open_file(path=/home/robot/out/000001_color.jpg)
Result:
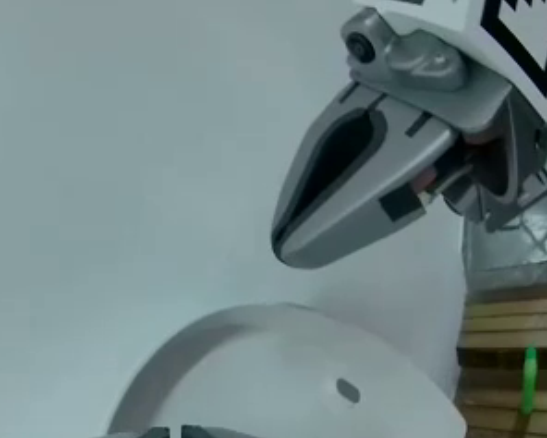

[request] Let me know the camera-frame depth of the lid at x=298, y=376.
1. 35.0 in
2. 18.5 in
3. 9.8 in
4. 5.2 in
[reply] 3
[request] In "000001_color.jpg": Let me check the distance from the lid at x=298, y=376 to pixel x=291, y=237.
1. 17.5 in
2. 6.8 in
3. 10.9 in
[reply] 2
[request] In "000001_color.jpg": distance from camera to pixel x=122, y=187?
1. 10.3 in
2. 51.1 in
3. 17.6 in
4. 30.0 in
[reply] 1
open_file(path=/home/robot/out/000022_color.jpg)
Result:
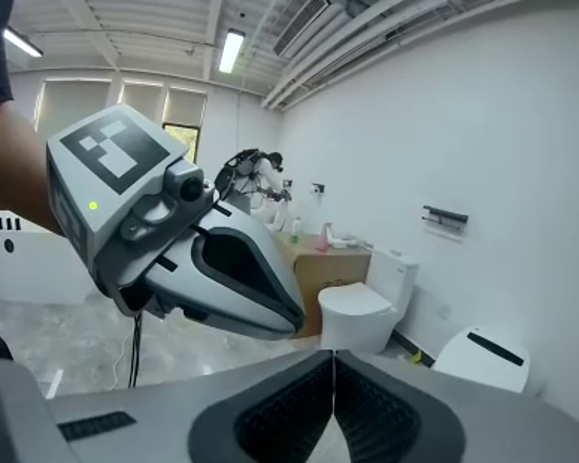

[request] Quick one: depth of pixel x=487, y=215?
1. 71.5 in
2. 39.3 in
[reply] 2
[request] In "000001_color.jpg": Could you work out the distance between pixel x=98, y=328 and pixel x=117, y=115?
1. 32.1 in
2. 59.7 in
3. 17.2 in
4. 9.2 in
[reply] 4
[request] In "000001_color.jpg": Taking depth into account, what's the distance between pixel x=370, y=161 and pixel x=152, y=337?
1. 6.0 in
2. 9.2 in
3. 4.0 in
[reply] 2
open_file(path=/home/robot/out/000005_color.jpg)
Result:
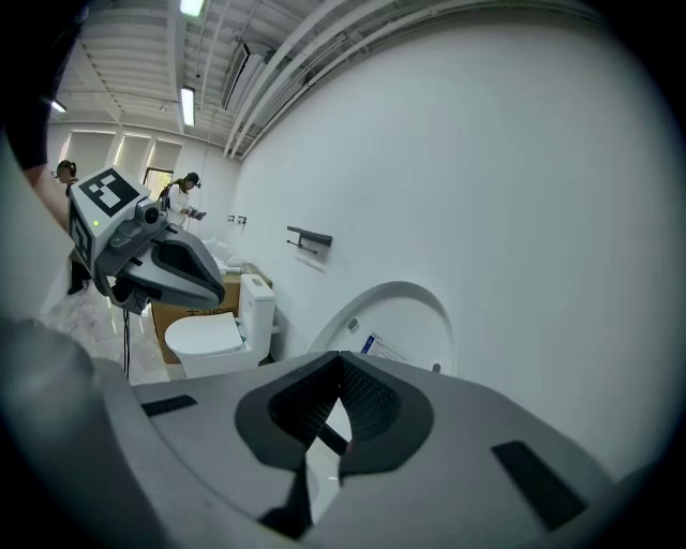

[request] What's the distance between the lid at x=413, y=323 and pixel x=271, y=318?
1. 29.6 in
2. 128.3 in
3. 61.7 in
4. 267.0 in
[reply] 1
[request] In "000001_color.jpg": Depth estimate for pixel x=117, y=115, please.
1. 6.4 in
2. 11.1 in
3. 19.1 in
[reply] 2
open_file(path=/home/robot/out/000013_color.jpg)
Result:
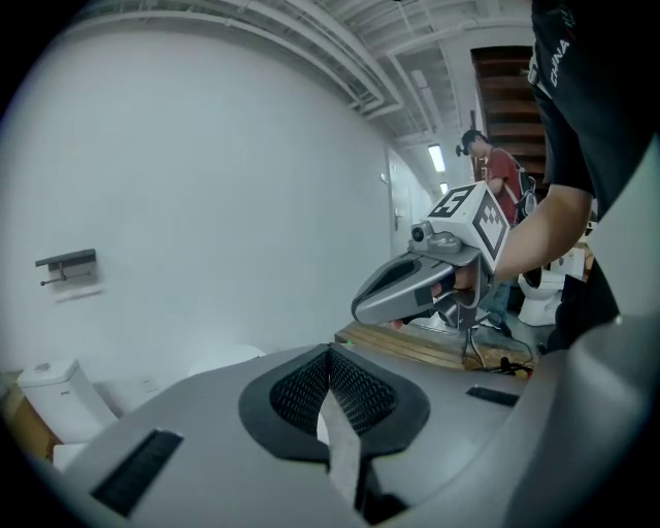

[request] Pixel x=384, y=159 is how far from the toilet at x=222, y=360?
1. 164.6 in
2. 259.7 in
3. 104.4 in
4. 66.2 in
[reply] 3
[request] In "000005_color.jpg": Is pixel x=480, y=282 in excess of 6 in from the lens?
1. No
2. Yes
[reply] 2
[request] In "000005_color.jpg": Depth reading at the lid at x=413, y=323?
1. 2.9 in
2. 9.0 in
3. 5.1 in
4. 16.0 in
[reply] 4
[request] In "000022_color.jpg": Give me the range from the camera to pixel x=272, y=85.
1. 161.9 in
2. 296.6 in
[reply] 1
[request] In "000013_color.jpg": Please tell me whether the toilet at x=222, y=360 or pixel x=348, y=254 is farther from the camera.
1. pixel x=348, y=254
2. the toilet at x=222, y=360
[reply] 1
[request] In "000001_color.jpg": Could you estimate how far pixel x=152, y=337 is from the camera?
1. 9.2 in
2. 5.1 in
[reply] 1
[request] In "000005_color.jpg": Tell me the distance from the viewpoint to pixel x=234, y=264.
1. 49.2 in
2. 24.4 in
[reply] 1
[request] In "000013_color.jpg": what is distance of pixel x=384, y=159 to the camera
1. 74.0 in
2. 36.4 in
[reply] 1
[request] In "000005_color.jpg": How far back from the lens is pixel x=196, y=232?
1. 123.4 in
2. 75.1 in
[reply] 1
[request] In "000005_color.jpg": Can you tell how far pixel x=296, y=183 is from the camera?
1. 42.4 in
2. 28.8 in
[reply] 1
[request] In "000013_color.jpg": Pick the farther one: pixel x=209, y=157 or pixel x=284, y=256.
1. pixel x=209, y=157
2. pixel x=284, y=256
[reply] 2
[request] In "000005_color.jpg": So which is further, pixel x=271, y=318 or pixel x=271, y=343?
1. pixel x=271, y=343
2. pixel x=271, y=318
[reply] 1
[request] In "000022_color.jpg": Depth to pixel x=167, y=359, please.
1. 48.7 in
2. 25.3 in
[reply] 1
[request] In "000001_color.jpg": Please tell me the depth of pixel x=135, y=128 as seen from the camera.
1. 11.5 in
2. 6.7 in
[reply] 1
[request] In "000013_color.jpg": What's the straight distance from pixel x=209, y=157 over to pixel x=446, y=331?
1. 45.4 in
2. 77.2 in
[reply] 2
